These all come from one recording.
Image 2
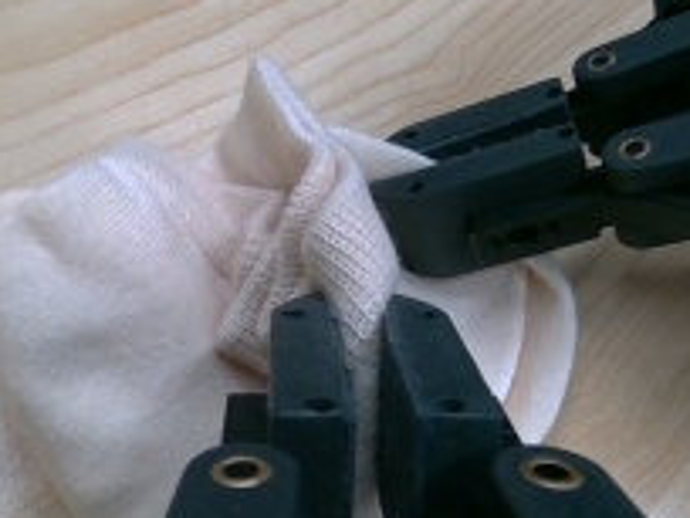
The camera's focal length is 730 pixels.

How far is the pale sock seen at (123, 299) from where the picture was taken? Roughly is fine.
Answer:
9cm
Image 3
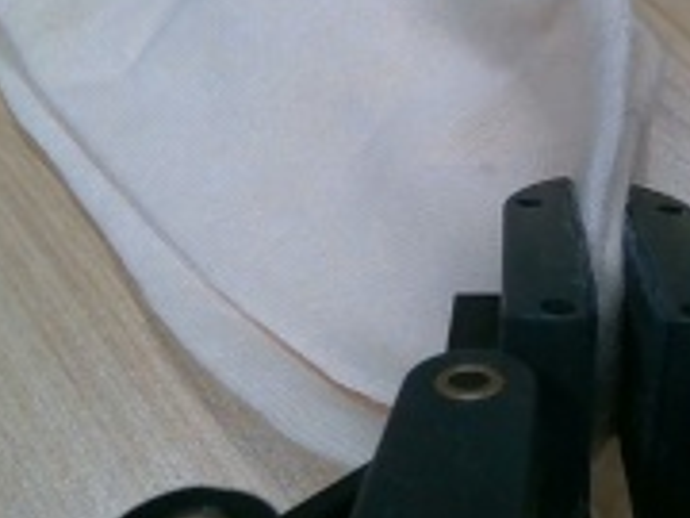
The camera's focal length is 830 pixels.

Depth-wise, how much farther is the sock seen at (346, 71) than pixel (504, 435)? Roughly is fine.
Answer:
6cm
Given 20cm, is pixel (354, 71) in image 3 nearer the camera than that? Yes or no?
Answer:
yes
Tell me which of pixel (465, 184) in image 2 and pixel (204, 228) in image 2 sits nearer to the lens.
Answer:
pixel (204, 228) in image 2
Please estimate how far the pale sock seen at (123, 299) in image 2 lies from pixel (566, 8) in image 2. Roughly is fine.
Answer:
20cm
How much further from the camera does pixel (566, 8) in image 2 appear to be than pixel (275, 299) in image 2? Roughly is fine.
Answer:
15cm
